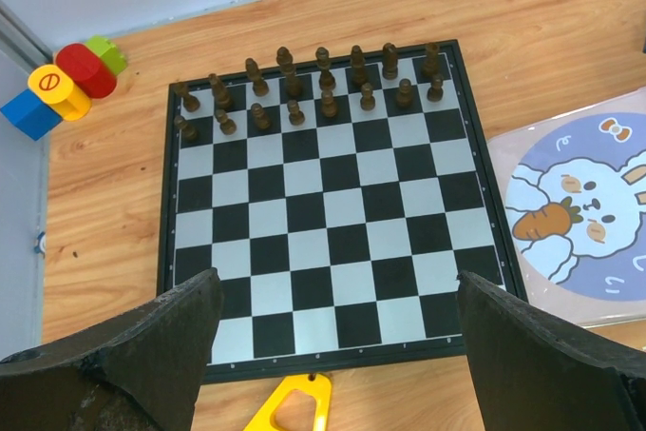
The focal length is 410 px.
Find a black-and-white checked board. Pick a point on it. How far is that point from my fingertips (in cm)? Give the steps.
Where the fingertips would meet: at (338, 280), depth: about 14.9 cm
Black-and-white checked board: at (336, 213), depth: about 37.4 cm
Forward = object depth - fingertip depth = 37.4 - 14.9 = 22.5 cm
Right of the fingertips: about -0.4 cm
Down from the fingertips: about -3.4 cm
Distance = sqrt(forward^2 + right^2 + down^2) = sqrt(22.5^2 + (-0.4)^2 + (-3.4)^2) = 22.8 cm
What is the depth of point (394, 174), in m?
0.383
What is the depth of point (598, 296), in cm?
32.4
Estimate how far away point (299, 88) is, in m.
0.423
